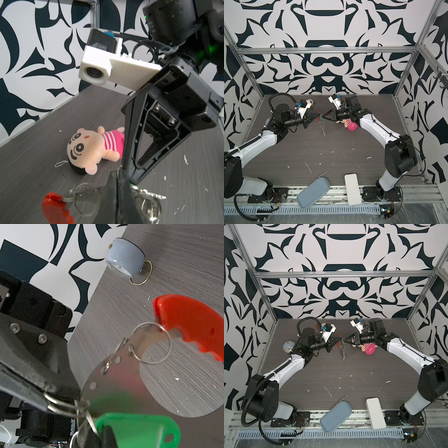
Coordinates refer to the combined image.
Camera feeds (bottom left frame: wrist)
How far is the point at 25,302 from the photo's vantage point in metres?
0.150

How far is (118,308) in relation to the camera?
0.528 meters

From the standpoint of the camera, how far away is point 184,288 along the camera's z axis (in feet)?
1.241

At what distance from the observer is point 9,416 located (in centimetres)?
16.3

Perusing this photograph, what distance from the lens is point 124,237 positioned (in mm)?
589

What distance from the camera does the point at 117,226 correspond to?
2.129 feet

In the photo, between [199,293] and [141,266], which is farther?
[141,266]

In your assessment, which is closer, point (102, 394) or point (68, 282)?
point (102, 394)

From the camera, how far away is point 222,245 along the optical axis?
0.337 metres

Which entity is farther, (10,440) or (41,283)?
(41,283)

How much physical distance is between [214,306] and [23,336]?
0.298 m

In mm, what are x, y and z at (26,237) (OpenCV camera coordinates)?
(-253, -272, 558)

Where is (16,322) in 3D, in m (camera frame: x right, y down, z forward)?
(-0.065, -0.009, 0.132)

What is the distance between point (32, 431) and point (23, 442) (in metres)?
0.040

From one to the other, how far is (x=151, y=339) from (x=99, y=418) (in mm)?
47

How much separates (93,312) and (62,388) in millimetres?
547

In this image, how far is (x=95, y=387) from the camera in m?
0.102
